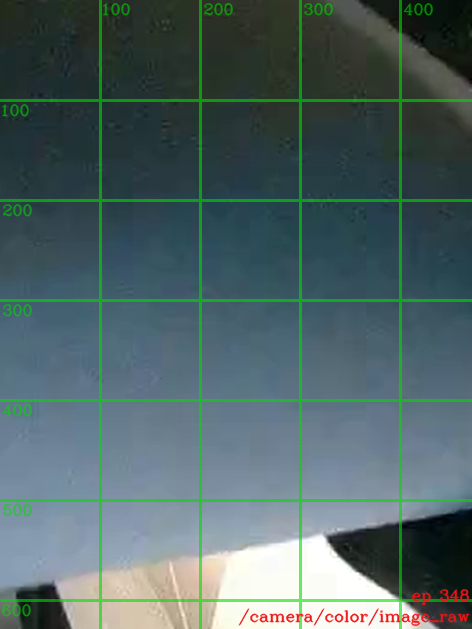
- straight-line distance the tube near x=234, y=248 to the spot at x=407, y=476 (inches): 1.1
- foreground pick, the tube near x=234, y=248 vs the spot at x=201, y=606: tube near x=234, y=248
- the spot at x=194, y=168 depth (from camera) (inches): 1.8
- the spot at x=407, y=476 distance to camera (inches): 2.5
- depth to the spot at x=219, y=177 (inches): 1.9
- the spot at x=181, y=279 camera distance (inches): 1.8
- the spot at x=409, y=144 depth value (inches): 2.2
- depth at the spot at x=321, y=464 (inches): 2.2
